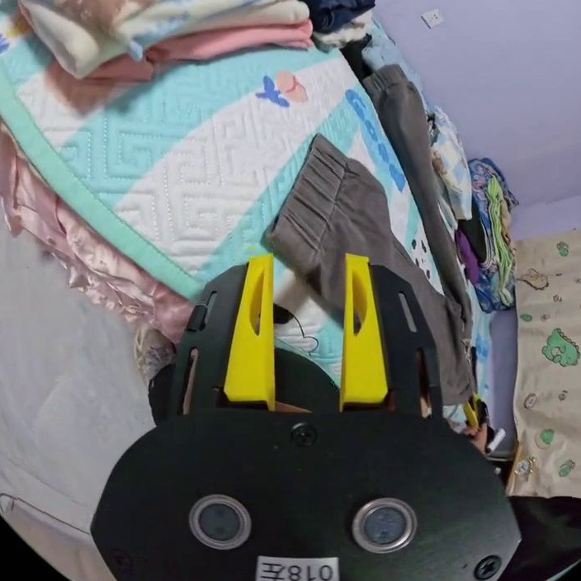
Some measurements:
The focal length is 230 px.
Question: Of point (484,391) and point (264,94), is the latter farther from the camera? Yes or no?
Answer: No.

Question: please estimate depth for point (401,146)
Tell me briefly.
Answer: 0.557 metres from the camera.

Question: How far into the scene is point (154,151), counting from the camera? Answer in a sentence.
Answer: I'd say 0.172 metres.

